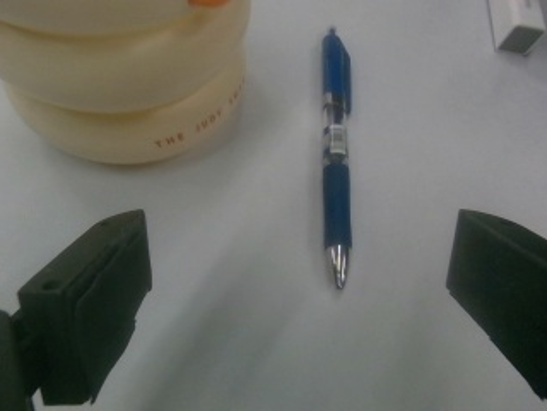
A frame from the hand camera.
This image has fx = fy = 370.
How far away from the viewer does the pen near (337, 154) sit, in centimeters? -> 16.8 centimeters
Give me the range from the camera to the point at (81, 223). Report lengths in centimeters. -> 14.7 centimeters
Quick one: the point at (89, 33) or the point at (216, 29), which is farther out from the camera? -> the point at (216, 29)
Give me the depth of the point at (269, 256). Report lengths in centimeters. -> 15.2 centimeters
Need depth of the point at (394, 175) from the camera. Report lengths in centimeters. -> 17.9 centimeters
